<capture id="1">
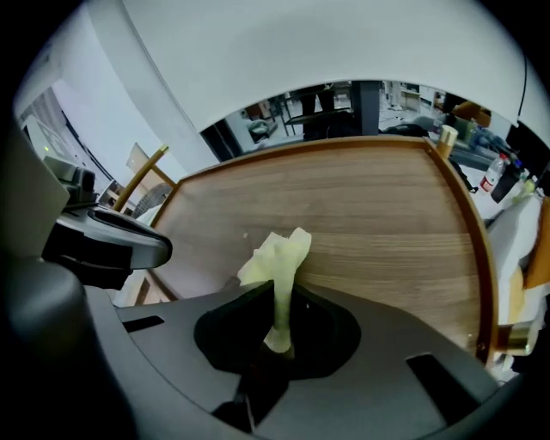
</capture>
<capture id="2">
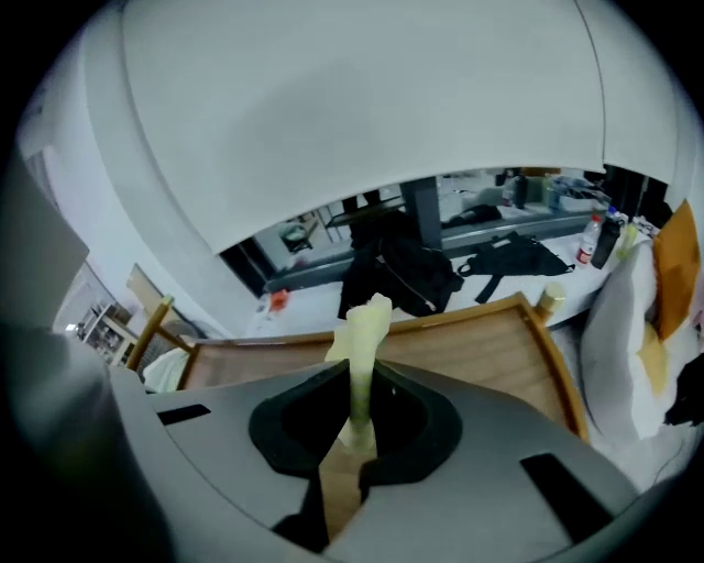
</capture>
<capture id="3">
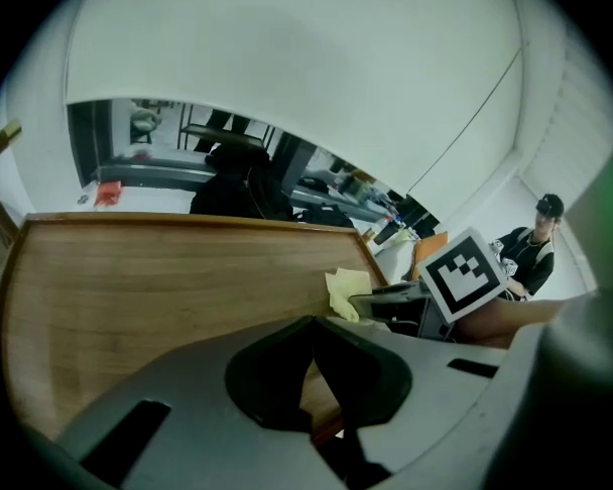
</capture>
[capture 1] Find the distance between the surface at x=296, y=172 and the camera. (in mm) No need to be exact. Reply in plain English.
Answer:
189 mm or so.
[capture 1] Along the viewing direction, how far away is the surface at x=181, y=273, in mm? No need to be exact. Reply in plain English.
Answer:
Its depth is about 172 mm.
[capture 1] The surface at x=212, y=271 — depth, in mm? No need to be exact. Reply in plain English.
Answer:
Approximately 153 mm.
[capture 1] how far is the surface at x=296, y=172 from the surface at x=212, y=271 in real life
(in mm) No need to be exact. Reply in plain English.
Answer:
roughly 184 mm
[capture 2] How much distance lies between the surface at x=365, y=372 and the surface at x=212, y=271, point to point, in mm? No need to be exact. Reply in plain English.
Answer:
Somewhere around 858 mm.
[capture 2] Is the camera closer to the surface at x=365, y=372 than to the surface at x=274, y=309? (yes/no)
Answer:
Yes
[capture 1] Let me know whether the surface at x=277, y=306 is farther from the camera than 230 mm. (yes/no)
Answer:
No
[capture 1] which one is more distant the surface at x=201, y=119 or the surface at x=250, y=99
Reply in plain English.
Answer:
The surface at x=201, y=119 lies farther out.
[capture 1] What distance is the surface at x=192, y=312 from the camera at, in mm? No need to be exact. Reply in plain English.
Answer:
Close to 46 mm.
